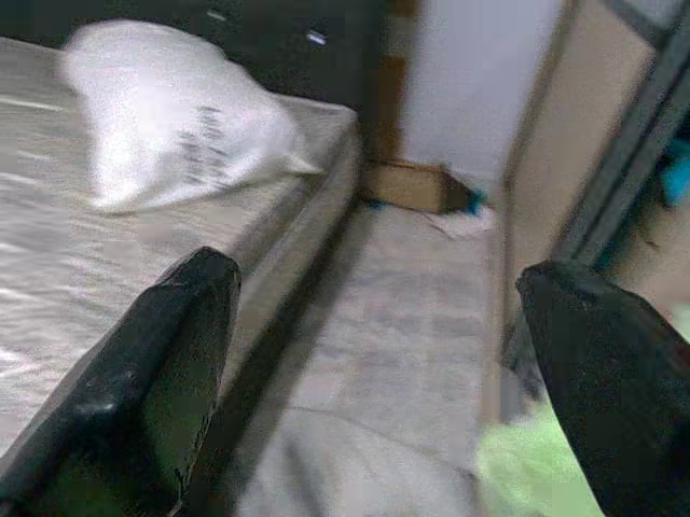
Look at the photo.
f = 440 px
<question>I need the actual distance from point <321, 502> to point <643, 153>, not the on-screen one. Use inches. No need to be exact.</question>
<answer>31</answer>
<question>How much distance separates the camera from point <188, 55> (inches)? No need to be exact.</question>
<answer>34</answer>
<question>Distance of point <140, 259> relative to point <207, 203> (inches)? No need to be exact.</question>
<answer>7</answer>
<question>How far is point <657, 19> from me, looking through this camera (inches)? No need to be exact.</question>
<answer>26</answer>
<question>Tell me the distance from the viewpoint to point <140, 259>. Use inches. No need to be exact.</question>
<answer>25</answer>
<question>Checking: how far is point <657, 19> from point <640, 155> (inches)? No need to be exact.</question>
<answer>8</answer>
<question>depth of point <207, 203>
Use inches. No need to be exact.</question>
<answer>30</answer>
<question>Point <643, 153> or point <321, 502>, which one's closer?</question>
<answer>point <643, 153></answer>
